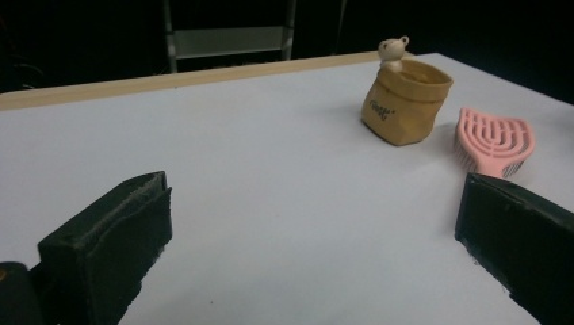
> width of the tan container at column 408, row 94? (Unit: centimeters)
7.5
